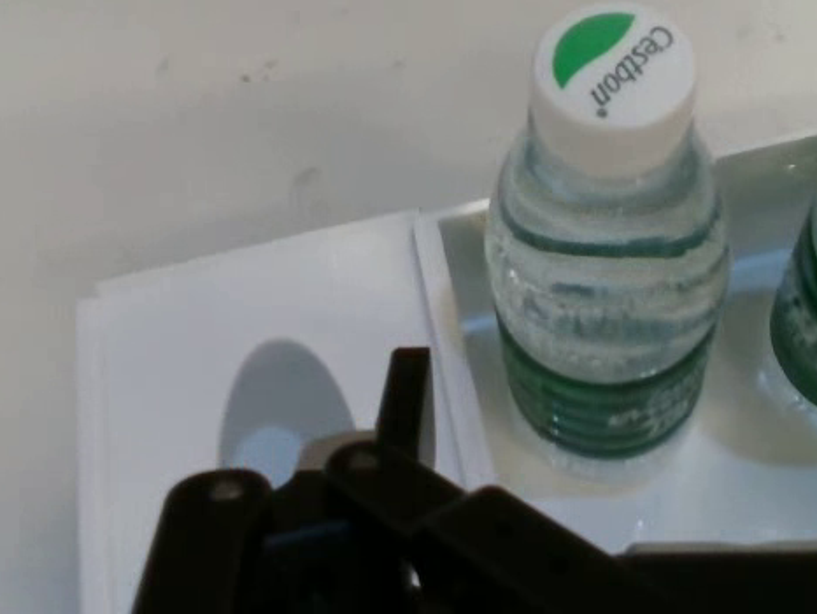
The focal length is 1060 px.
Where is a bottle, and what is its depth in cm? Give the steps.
Pixel: (605, 246)
Edge pixels: (486, 255), (721, 212)
Span in the image = sqrt((721 - 486)^2 + (255 - 212)^2) = 239 px
True span ≈ 5.6 cm
Distance from the camera = focal length * true span / span in the image = 1060 * 5.6 / 239 = 24.8 cm
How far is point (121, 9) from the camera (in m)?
0.486
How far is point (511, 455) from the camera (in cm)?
35.6
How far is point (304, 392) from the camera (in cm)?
29.7
